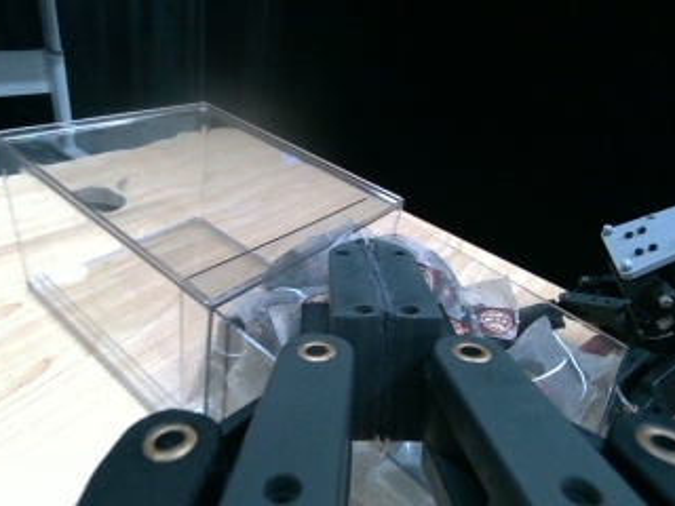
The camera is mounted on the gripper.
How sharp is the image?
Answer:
Slightly soft and low resolution
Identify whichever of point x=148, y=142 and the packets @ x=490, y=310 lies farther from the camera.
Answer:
point x=148, y=142
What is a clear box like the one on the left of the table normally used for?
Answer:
Storing or displaying things
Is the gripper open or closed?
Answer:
The gripper looks closed, with its two fingers pressed together.
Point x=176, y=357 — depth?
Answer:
approximately 0.210 m
